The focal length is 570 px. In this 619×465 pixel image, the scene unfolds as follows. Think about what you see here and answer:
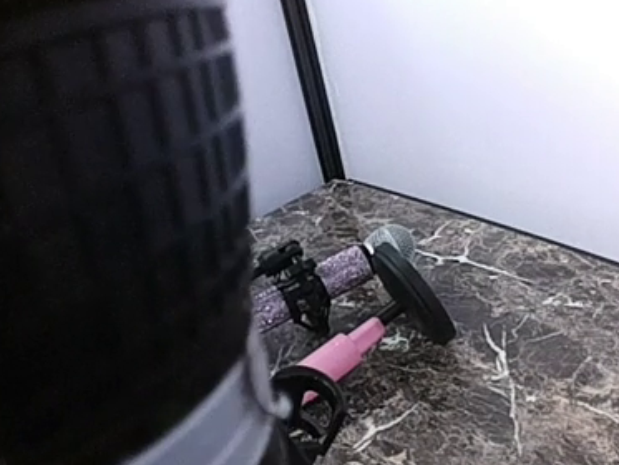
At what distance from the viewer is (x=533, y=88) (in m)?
0.611

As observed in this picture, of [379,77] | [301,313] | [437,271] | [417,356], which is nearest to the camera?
[417,356]

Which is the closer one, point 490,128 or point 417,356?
point 417,356

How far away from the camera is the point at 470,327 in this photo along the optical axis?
0.549 metres

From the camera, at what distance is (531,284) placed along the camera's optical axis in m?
0.584

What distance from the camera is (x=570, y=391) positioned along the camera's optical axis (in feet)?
1.440

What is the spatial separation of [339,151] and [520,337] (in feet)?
1.836

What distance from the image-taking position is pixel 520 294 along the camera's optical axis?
575 millimetres

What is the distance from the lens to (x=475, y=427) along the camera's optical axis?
43.5 centimetres

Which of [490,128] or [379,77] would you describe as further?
[379,77]

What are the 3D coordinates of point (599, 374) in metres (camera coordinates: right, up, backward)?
(0.256, -0.123, -0.445)

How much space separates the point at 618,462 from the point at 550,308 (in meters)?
0.206

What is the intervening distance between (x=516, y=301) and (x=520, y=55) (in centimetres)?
28.2

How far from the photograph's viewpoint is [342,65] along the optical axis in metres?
0.881

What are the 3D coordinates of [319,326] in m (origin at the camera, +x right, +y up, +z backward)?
(0.010, -0.097, -0.585)

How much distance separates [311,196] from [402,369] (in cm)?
46.5

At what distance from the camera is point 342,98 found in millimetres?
922

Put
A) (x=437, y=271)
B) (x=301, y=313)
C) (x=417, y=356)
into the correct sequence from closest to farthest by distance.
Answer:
1. (x=417, y=356)
2. (x=301, y=313)
3. (x=437, y=271)

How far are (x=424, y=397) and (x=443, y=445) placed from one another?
0.061 m

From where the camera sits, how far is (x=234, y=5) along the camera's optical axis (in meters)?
0.850

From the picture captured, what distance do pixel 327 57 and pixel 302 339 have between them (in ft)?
1.660

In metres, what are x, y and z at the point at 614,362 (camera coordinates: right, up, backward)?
(0.275, -0.115, -0.452)

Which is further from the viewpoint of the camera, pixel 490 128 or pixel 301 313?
pixel 490 128
